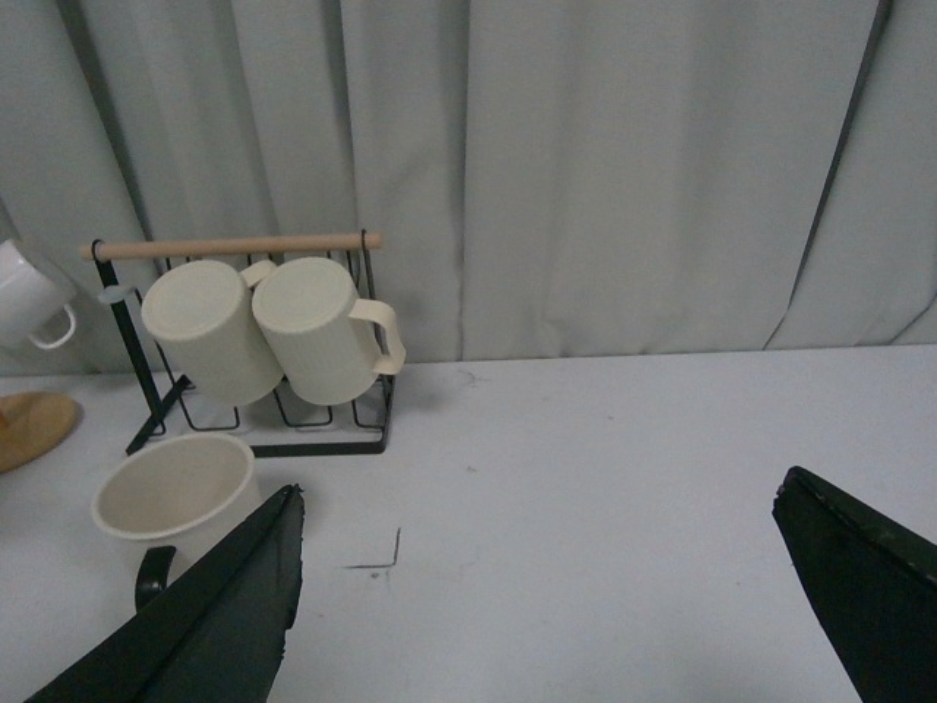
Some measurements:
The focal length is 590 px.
Looking at the picture, what's the actual width of the cup at (311, 314)?
8.5 cm

From the camera, how far is the round wooden coaster at (37, 421)?
54.7 cm

How far is the small white mug at (196, 308) from where the picture was taken?
41.4 cm

